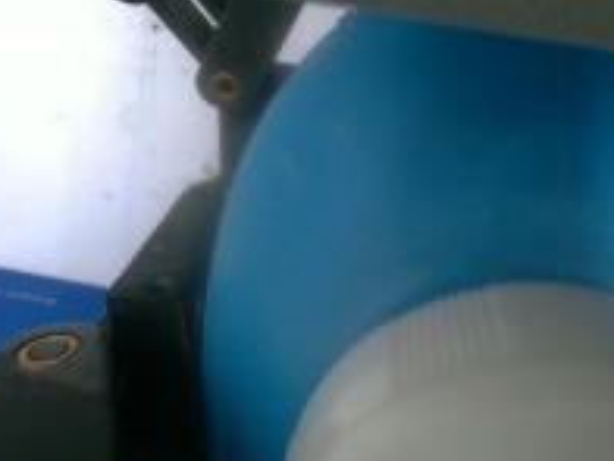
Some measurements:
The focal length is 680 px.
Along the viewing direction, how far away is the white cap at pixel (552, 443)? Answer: 46 mm
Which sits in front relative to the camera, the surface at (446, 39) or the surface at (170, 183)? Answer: The surface at (446, 39)
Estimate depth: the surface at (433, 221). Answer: 66 mm
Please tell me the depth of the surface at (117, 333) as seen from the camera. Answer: 81 mm
